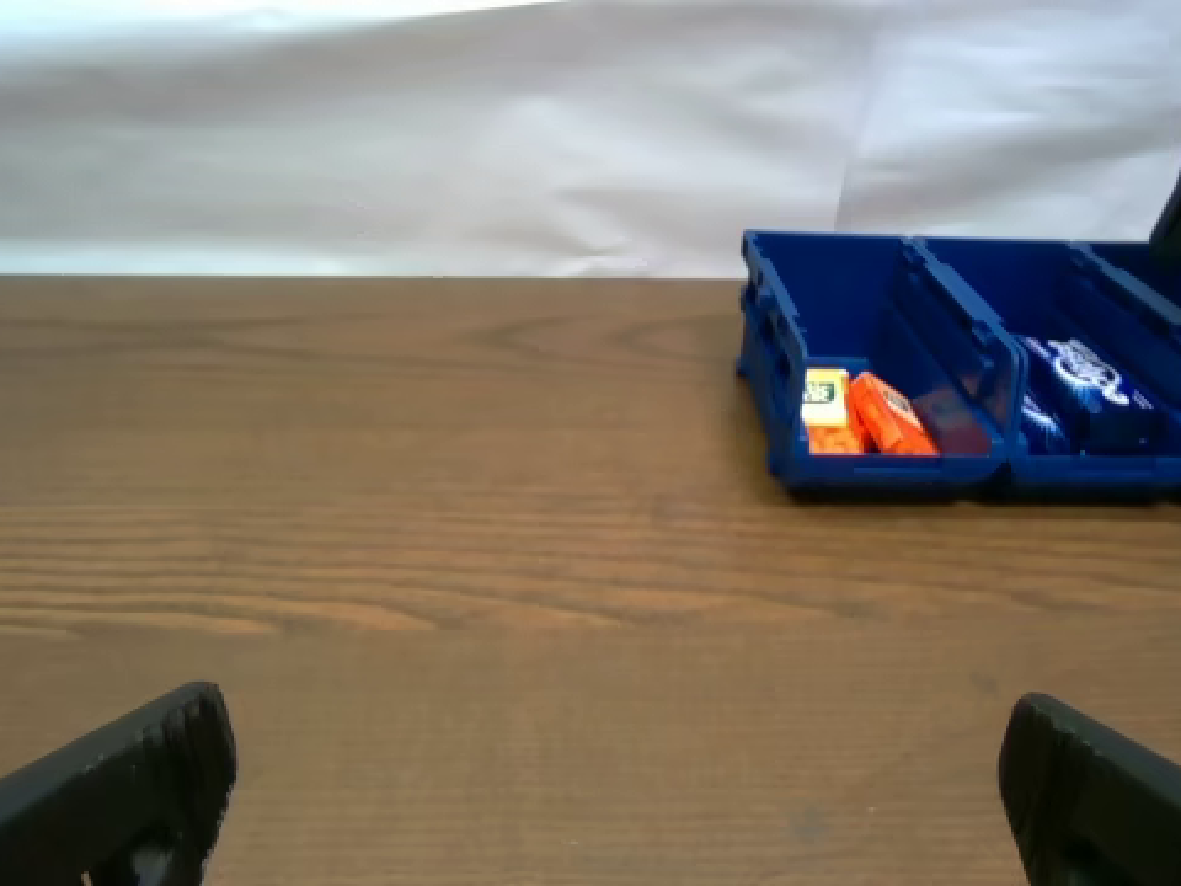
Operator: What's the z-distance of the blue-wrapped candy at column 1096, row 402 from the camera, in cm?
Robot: approx. 38.2cm
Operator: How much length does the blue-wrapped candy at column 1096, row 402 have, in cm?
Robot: approx. 8.3cm
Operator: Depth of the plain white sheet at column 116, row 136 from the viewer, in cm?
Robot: approx. 55.0cm
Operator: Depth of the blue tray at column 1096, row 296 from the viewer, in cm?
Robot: approx. 43.7cm
